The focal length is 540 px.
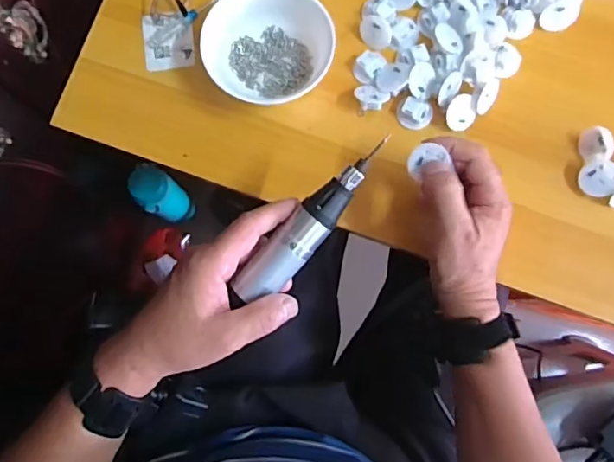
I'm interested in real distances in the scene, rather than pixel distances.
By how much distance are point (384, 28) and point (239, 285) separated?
0.913ft

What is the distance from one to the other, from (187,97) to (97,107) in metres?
0.086

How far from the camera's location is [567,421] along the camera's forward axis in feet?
2.175

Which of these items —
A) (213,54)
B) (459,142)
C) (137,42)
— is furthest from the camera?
(137,42)

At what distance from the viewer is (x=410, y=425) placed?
0.558m

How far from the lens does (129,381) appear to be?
36.7cm

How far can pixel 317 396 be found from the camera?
526mm

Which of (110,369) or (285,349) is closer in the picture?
(110,369)

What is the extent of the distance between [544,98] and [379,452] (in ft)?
1.226

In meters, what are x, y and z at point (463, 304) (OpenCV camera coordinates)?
(0.118, 0.056, 0.415)

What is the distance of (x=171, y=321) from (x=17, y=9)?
0.327m

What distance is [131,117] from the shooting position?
1.695 feet

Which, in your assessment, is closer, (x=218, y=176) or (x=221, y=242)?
(x=221, y=242)

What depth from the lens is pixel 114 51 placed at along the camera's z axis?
0.525 meters

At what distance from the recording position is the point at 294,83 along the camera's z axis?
0.510m

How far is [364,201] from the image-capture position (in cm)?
48.7

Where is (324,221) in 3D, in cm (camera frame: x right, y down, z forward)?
(1.3, -0.7, 39.2)

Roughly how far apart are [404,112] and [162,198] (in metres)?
0.418

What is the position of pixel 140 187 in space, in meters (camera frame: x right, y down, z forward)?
(-0.237, -0.062, 0.767)

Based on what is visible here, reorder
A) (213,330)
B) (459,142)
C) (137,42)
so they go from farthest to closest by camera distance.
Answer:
1. (137,42)
2. (459,142)
3. (213,330)

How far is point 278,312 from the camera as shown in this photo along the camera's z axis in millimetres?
382

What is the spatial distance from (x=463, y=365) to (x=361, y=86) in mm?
261

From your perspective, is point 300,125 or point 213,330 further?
point 300,125
